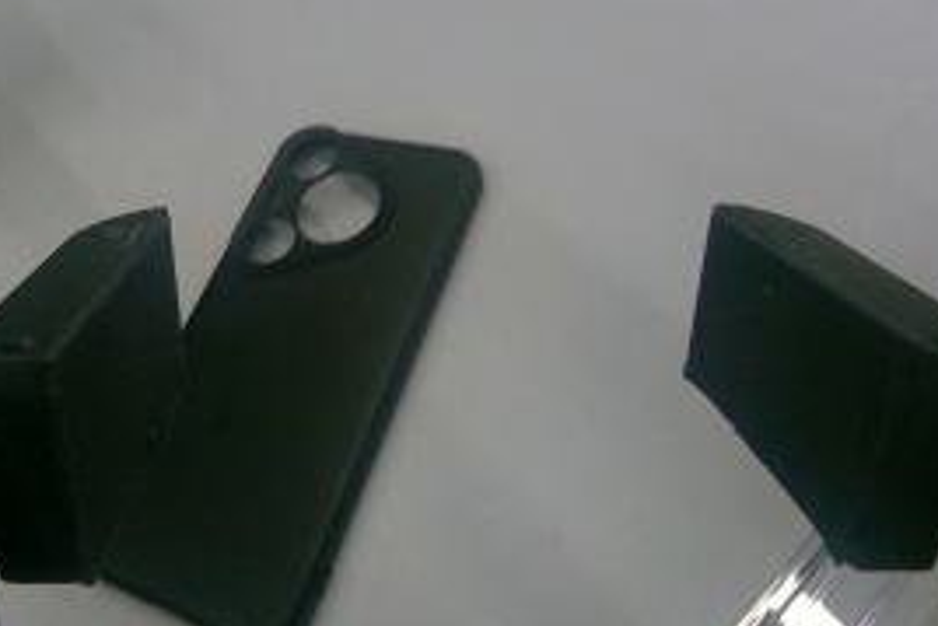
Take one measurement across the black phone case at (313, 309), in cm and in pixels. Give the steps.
Real size: about 16.0 cm
Edge pixels: (190, 622), (381, 140)
Size in pixels = sqrt((381 - 190)^2 + (622 - 140)^2) = 518 px
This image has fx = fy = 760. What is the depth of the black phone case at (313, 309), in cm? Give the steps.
Depth = focal length * real size / size in pixels = 760 * 16.0 / 518 = 23.5 cm
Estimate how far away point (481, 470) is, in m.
0.205
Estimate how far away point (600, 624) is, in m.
0.178
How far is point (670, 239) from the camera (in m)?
0.225
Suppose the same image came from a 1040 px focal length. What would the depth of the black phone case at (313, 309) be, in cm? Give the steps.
Depth = focal length * real size / size in pixels = 1040 * 16.0 / 518 = 32.1 cm
